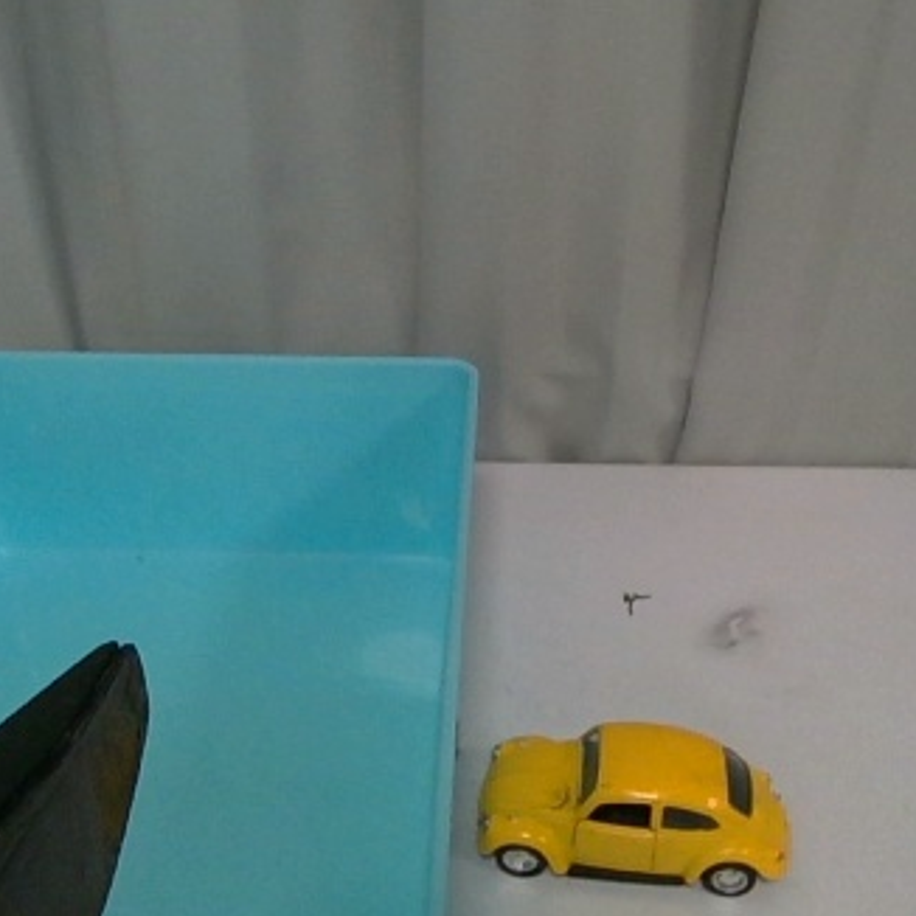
In my own camera frame, to point at the turquoise plastic bin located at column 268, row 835 I have to go down.
Horizontally, the turquoise plastic bin is offset from the gripper to the left.
To be level with the turquoise plastic bin, the gripper must still advance 7.3 in.
